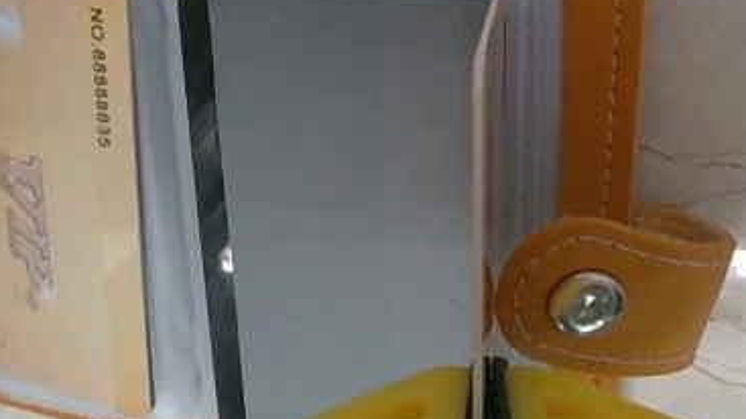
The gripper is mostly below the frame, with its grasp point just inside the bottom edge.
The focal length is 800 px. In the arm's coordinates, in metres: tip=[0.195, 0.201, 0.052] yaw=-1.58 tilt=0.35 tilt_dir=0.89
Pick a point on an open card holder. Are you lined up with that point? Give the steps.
Open card holder: pixel (598, 74)
Where the gripper would land: (528, 314)
Offset right in the image ≈ 0.008 m
Offset up in the image ≈ 0.031 m
Image right, in the arm's axes = (cos(yaw), sin(yaw)) = (cos(-1.58), sin(-1.58)) = (-0.009, -1.000)
Image up, in the arm's axes = (-sin(yaw), cos(yaw)) = (1.000, -0.009)
Move = offset right × image right + offset up × image up = 0.008 × (-0.009, -1.000) + 0.031 × (1.000, -0.009) = (0.031, -0.008) m
New position = tip + move = (0.195, 0.201) + (0.031, -0.008) = (0.226, 0.193) m
Length of the move = √(0.031² + (-0.008)²) = 0.032 m
Lined up (within 0.02 m)? 0.032 ≥ 0.02, so no
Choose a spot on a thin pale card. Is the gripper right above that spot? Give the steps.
Thin pale card: pixel (480, 165)
Where the gripper would land: (528, 314)
Offset right in the image ≈ -0.008 m
Offset up in the image ≈ 0.019 m
Image right, in the arm's axes = (cos(yaw), sin(yaw)) = (cos(-1.58), sin(-1.58)) = (-0.009, -1.000)
Image up, in the arm's axes = (-sin(yaw), cos(yaw)) = (1.000, -0.009)
Move = offset right × image right + offset up × image up = -0.008 × (-0.009, -1.000) + 0.019 × (1.000, -0.009) = (0.019, 0.008) m
New position = tip + move = (0.195, 0.201) + (0.019, 0.008) = (0.214, 0.209) m
Length of the move = √(0.019² + 0.008²) = 0.021 m
Lined up (within 0.02 m)? 0.021 ≥ 0.02, so no
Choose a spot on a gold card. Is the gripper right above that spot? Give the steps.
Gold card: pixel (25, 186)
Where the gripper would land: (528, 314)
Offset right in the image ≈ -0.100 m
Offset up in the image ≈ 0.006 m
Image right, in the arm's axes = (cos(yaw), sin(yaw)) = (cos(-1.58), sin(-1.58)) = (-0.009, -1.000)
Image up, in the arm's axes = (-sin(yaw), cos(yaw)) = (1.000, -0.009)
Move = offset right × image right + offset up × image up = -0.100 × (-0.009, -1.000) + 0.006 × (1.000, -0.009) = (0.007, 0.100) m
New position = tip + move = (0.195, 0.201) + (0.007, 0.100) = (0.202, 0.301) m
Length of the move = √(0.007² + 0.100²) = 0.100 m
Lined up (within 0.02 m)? 0.100 ≥ 0.02, so no
